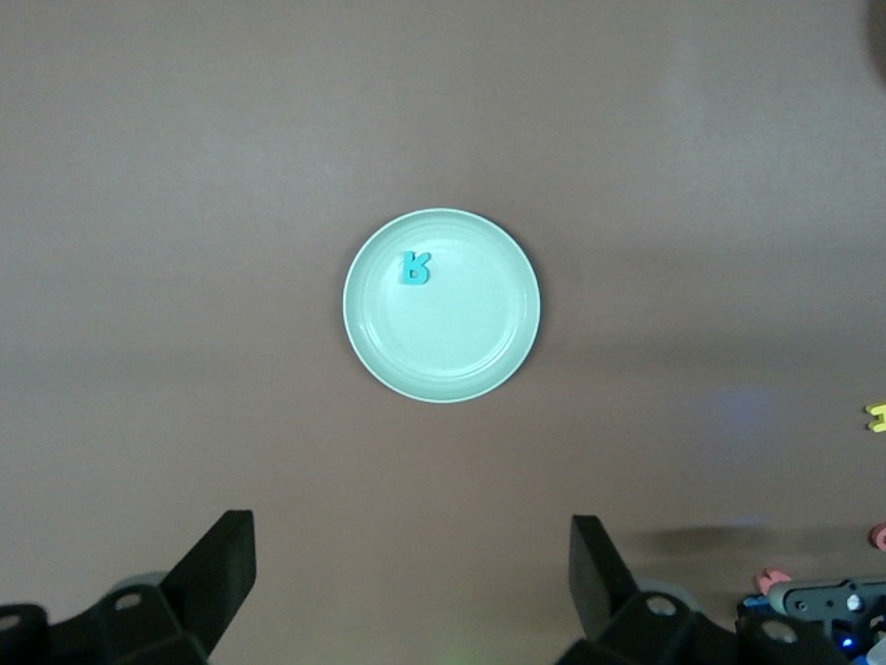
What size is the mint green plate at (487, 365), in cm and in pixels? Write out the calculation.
Real size ≈ 20.2 cm
Edges: (342, 305), (540, 305)
Size in the image = 540 - 342 = 198 px
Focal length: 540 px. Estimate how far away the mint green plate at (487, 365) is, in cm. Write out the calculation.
Distance = focal length · real size / size in the image = 540 · 20.2 / 198 = 55.1 cm
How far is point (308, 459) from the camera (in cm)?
61.9
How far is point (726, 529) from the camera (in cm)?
61.6
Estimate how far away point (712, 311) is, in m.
0.560
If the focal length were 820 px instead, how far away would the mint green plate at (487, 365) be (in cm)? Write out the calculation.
Distance = focal length · real size / size in the image = 820 · 20.2 / 198 = 83.7 cm
